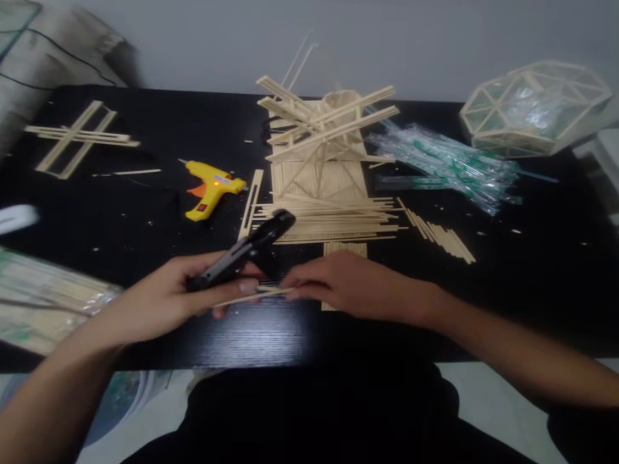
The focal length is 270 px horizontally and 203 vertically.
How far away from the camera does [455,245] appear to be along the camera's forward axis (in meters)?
0.40

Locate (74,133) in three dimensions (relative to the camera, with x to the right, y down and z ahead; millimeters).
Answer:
(-366, -206, 422)

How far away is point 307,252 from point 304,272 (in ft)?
0.42

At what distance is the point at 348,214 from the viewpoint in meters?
0.41

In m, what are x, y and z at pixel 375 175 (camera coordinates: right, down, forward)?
(0.114, -0.130, 0.439)

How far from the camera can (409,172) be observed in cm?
44.3

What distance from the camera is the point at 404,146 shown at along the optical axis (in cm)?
43.5

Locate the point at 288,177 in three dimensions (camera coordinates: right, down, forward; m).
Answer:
(-0.032, -0.120, 0.434)

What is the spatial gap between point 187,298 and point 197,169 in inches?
11.33

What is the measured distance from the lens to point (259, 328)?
56.4 cm

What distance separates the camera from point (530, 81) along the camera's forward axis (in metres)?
0.31

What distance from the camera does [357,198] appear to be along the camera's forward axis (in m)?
0.42

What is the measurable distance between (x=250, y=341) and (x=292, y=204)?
1.186 feet

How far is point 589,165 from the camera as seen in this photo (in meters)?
1.15

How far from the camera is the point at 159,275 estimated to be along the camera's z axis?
25.3 centimetres
